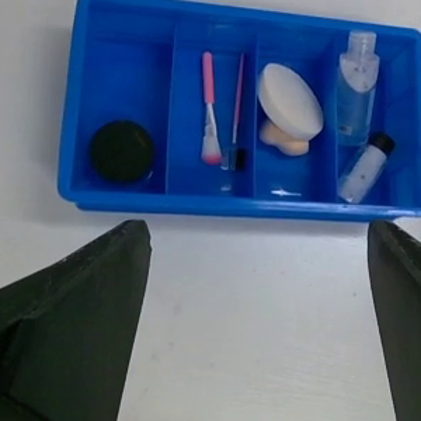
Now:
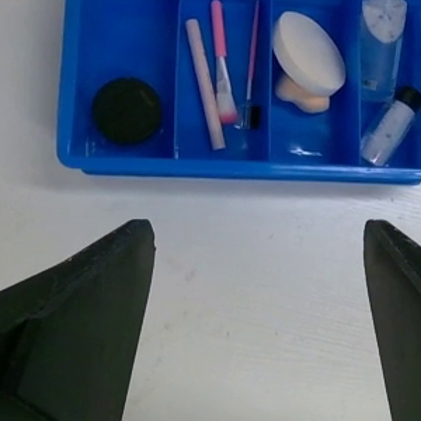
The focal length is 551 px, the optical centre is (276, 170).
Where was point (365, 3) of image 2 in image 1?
[342, 57]
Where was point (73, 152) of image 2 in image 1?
[72, 186]
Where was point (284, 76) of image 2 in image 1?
[267, 121]
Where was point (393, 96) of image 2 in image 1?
[367, 141]
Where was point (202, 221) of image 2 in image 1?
[190, 255]
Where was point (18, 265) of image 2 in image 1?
hidden
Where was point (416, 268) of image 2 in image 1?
on the gripper
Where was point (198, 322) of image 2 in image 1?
[184, 353]
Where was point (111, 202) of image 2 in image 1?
hidden
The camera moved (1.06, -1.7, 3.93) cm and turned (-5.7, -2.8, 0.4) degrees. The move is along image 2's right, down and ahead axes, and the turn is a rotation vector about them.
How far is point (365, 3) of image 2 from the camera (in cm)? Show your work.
Same point in image 1: (342, 57)
Lens distortion: small
Corrected for the turn = (342, 57) rotated by (5.7, 2.8, -0.4) degrees = (371, -3)
Parallax in x = 371 − 365 = 6 px, too small to triangulate
Depth by eye ≈ 50.7 cm
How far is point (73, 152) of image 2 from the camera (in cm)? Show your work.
Same point in image 1: (72, 186)
Lens distortion: small
Corrected for the turn = (72, 186) rotated by (5.7, 2.8, -0.4) degrees = (102, 133)
Parallax in x = 102 − 73 = 29 px
Pixels from centre = 102 − 276 = -174 px
Depth = (focal length × move right − pixels from centre × move ahead) ÷ parallax = (551 × 1.06 − (-174) × 3.93) ÷ 29 = (584.06 − (-683.82)) ÷ 29 = 1267.88 ÷ 29 = 43.7 cm
